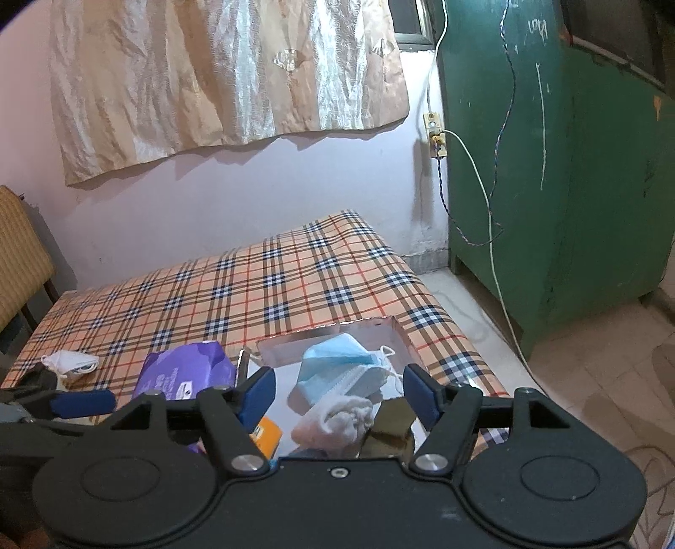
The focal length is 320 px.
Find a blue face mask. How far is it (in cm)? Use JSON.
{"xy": [336, 366], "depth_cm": 31.3}
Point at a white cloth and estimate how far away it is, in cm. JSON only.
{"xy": [336, 422], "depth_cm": 22.7}
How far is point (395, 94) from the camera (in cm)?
91.9
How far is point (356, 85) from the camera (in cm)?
88.6
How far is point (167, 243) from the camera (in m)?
1.068
